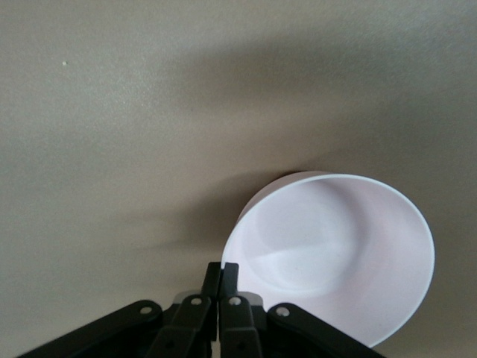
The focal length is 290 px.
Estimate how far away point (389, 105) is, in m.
0.169
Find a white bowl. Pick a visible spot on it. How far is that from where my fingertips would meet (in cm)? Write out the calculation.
Where the fingertips would meet: pixel (222, 291), depth: about 16.4 cm
White bowl: pixel (337, 245), depth: about 19.5 cm
Ahead = object depth - fingertip depth = 19.5 - 16.4 = 3.1 cm
Right of the fingertips: about 7.6 cm
Down from the fingertips: about -1.9 cm
Straight-line distance = sqrt(ahead^2 + right^2 + down^2) = sqrt(3.1^2 + 7.6^2 + (-1.9)^2) = 8.4 cm
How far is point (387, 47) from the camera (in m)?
0.159
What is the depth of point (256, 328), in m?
0.106
